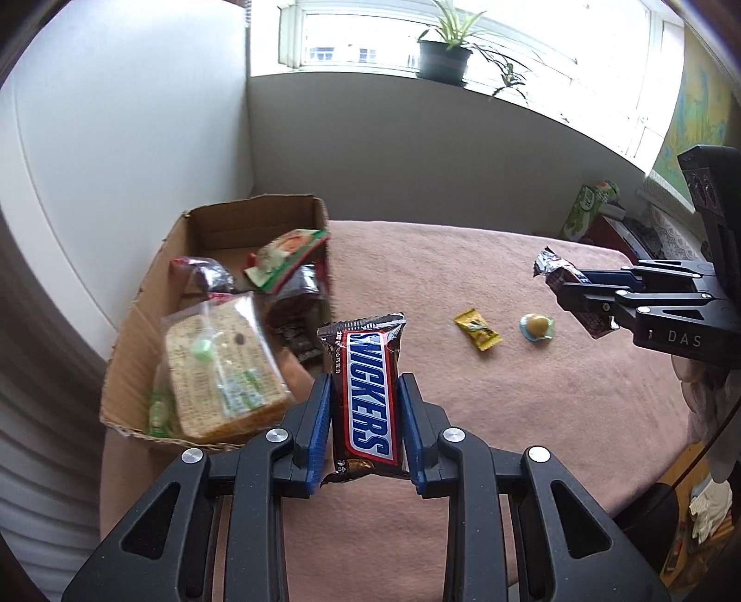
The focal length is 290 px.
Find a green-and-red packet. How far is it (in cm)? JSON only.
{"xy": [287, 260], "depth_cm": 24.1}
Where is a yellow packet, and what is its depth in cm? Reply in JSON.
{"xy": [477, 329], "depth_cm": 26.1}
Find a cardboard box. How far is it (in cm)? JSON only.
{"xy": [139, 324], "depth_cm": 18.3}
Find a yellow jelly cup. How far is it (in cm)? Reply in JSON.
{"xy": [536, 327], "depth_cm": 26.3}
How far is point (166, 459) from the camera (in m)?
0.159
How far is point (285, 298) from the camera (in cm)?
21.9
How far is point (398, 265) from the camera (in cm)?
32.2
